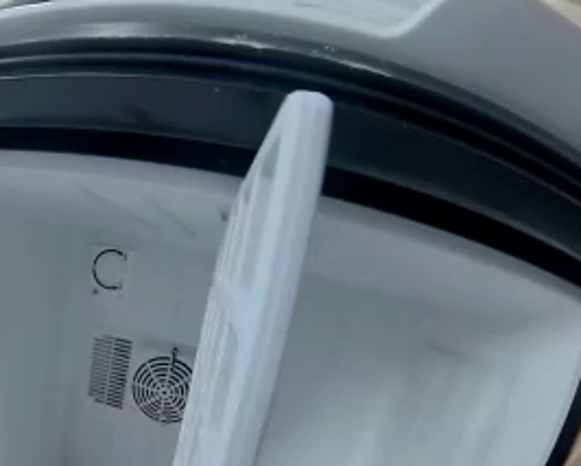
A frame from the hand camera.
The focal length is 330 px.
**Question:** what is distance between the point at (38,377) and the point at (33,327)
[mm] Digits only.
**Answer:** 55

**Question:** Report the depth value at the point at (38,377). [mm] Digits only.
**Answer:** 229

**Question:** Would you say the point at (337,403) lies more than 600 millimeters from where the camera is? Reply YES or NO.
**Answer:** NO

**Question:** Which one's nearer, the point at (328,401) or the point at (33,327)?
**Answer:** point at (33,327)

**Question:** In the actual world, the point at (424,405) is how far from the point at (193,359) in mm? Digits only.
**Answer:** 229

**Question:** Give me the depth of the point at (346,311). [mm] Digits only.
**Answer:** 302

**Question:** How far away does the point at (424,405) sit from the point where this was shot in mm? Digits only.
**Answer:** 290

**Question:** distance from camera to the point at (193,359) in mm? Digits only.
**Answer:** 285

